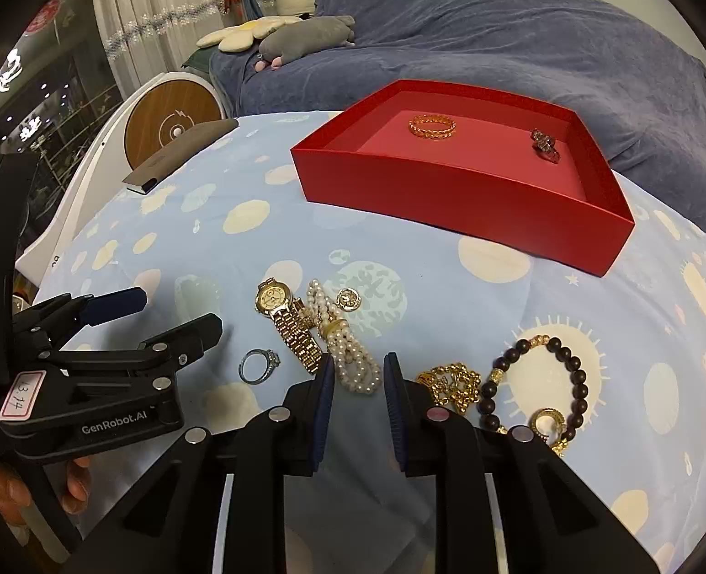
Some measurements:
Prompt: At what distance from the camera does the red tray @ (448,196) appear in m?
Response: 0.160

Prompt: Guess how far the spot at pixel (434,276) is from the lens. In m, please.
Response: 0.161

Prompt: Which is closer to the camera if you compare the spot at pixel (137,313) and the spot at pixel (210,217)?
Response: spot at pixel (137,313)

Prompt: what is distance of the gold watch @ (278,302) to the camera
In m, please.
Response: 0.164

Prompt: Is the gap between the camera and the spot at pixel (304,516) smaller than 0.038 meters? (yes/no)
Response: No.

